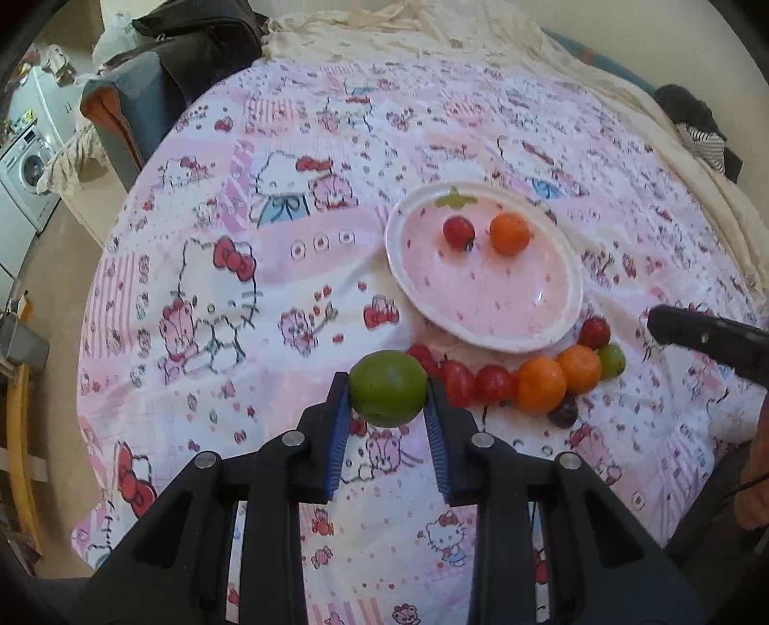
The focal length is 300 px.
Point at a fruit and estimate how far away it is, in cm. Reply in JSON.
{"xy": [388, 381], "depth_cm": 10.5}
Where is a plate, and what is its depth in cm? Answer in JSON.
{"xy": [516, 305], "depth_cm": 25.4}
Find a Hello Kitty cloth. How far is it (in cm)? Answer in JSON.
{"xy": [244, 281], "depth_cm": 22.7}
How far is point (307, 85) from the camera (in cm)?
44.8
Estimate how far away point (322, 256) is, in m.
0.25
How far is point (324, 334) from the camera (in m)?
0.22
